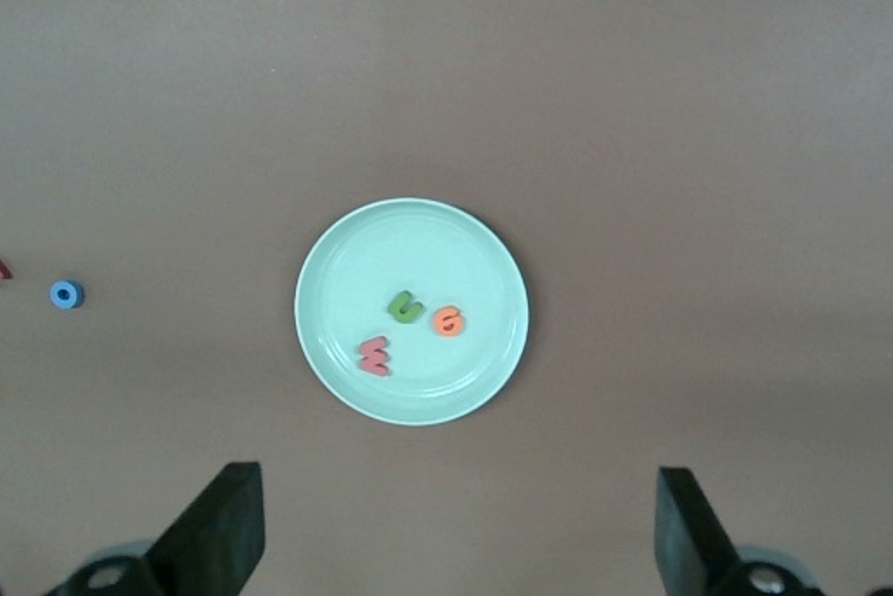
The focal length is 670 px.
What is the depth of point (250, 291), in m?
0.597
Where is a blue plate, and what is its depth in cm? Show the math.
Pixel: (419, 248)
Edge pixels: (329, 229), (494, 394)
Apparent size = sqrt((494 - 329)**2 + (394 - 229)**2) = 233 px
Actual size ~ 19.9 cm
Depth = focal length * actual size / apparent size = 670 * 19.9 / 233 = 57.2 cm
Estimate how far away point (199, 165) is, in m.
0.580
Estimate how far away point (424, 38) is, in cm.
55.5
